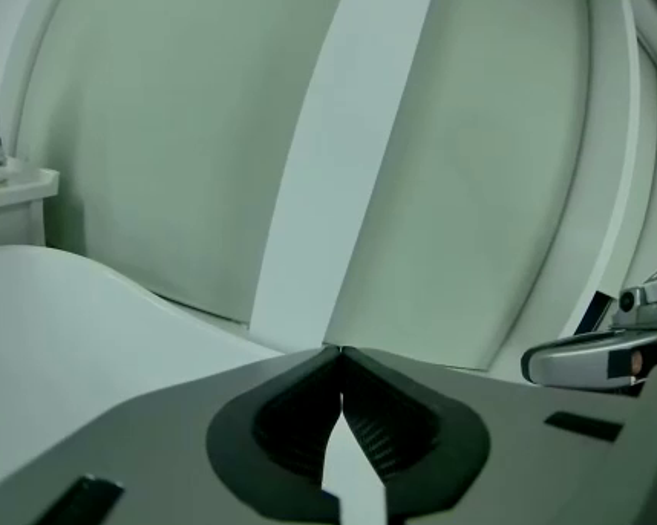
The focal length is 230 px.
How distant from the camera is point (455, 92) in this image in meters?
0.517

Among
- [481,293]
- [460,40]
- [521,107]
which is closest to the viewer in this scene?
[460,40]

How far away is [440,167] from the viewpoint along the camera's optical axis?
605mm

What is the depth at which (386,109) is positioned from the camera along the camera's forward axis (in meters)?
0.418

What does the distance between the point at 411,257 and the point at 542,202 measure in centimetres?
54.9

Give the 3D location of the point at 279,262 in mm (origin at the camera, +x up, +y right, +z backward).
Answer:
(-1, -117, -549)

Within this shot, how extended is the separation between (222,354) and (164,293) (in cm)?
38.6

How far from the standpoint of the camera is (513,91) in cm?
49.4

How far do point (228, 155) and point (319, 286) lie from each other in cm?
44.5

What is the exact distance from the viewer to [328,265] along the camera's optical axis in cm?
55.3

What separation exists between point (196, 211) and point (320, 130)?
0.458 metres

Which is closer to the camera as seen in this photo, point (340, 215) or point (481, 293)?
point (340, 215)

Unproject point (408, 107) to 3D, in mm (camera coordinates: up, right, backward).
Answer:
(436, 227, -544)

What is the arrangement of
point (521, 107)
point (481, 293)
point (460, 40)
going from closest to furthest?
point (460, 40)
point (521, 107)
point (481, 293)

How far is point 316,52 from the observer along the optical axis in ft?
1.548

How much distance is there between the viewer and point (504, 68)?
0.467 meters

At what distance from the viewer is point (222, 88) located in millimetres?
508

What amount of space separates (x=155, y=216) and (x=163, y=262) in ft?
0.527

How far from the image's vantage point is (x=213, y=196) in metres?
0.625

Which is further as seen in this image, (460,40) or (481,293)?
(481,293)

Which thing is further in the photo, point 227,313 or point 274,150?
point 227,313

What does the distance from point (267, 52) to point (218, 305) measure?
808mm

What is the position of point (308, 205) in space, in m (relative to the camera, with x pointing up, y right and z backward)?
(0.125, -0.045, -0.498)
